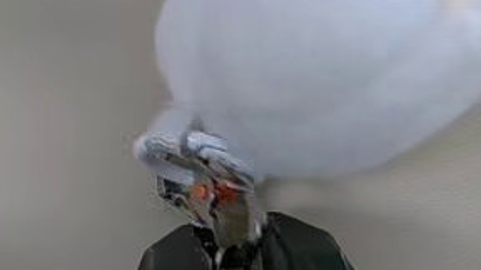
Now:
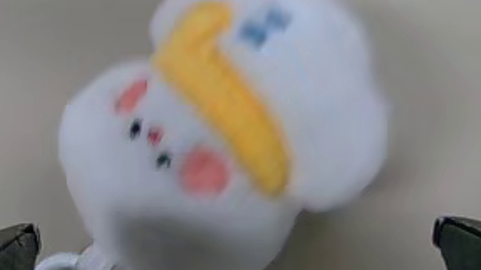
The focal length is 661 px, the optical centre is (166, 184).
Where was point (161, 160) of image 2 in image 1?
moved
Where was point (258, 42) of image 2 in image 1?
moved
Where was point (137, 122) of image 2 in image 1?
moved
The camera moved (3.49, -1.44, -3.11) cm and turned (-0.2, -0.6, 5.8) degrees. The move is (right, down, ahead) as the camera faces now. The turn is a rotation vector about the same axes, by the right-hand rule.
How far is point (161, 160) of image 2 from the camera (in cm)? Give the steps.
Same point in image 1: it moved, so can't triangulate
Depth by eye: about 12.5 cm
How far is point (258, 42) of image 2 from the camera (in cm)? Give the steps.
Same point in image 1: it moved, so can't triangulate
Depth by eye: about 12.4 cm
